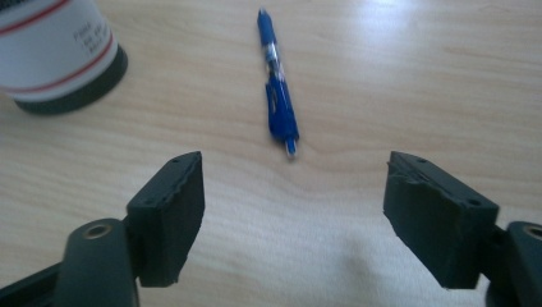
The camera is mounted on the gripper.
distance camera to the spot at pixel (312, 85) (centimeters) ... 18.8
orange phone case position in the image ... Orange phone case not visible
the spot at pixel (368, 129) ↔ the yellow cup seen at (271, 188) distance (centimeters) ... Can't see any yellow cup
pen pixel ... (278, 101)
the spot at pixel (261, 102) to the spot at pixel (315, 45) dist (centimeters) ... 7.0
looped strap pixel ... Not found
